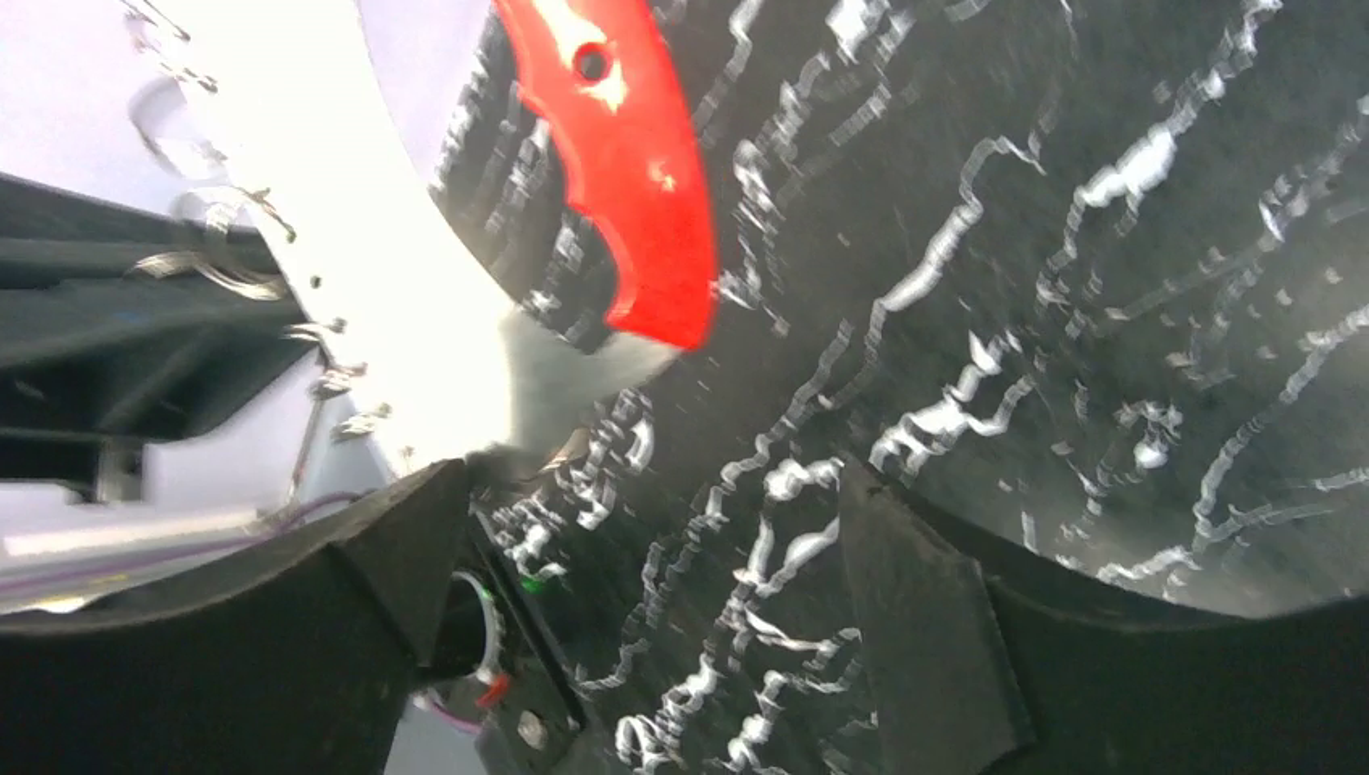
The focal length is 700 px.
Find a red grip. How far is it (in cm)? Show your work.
Pixel: (596, 71)
Edge pixels: (567, 184), (695, 140)
Span in pixels = √((695 − 567)² + (184 − 140)²) = 135 px
Real span ≈ 2.7 cm
Depth = focal length × real span ÷ span in pixels = 700 × 2.7 ÷ 135 = 14.0 cm
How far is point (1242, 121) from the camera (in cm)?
18.9
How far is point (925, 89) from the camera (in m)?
0.250
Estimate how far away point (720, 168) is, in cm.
31.5
